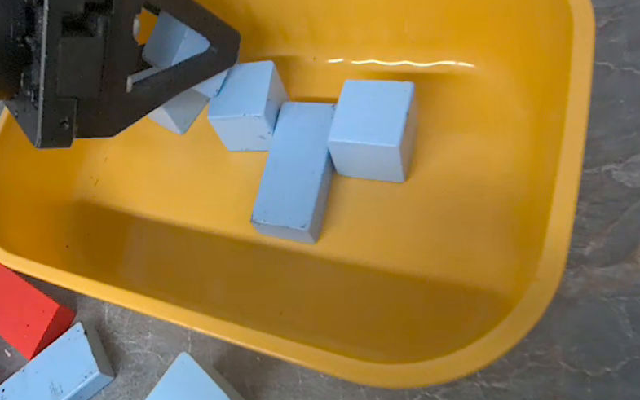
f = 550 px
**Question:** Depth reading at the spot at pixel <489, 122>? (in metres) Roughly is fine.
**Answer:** 0.26 m.

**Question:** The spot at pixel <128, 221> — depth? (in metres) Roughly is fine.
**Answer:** Depth: 0.28 m.

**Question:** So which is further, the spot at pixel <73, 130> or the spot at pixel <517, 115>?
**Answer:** The spot at pixel <517, 115> lies farther out.

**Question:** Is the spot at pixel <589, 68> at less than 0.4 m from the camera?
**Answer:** Yes.

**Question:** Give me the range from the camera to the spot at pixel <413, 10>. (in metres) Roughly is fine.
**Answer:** The spot at pixel <413, 10> sits about 0.26 m away.

